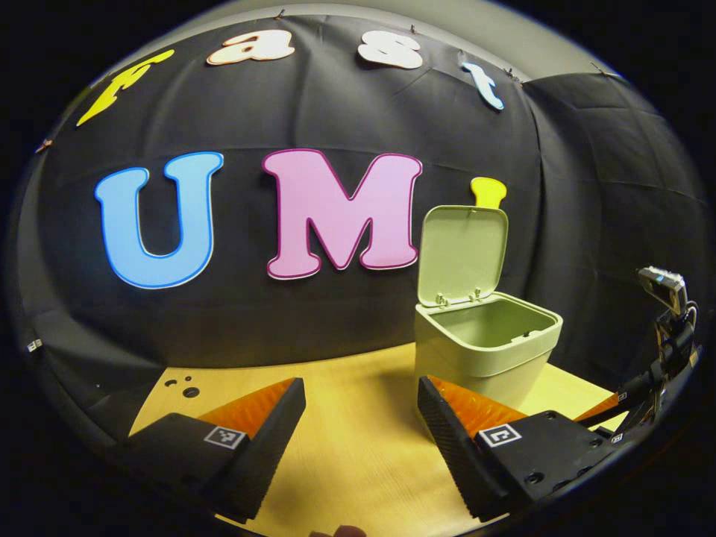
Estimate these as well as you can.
Tell me the distance from the viewpoint to pixel (326, 112).
a) 21.1 cm b) 35.0 cm

b) 35.0 cm

How long would a straight line from pixel (386, 329) to pixel (326, 396) be?
a) 23.0 cm b) 2.2 cm c) 4.8 cm d) 10.5 cm

a) 23.0 cm

Is pixel (356, 254) less than 20 cm away from where the picture was taken?
a) No b) Yes

a) No

What distance is pixel (326, 396) from the camera at?
a) 20.5 cm b) 42.8 cm c) 89.1 cm

b) 42.8 cm

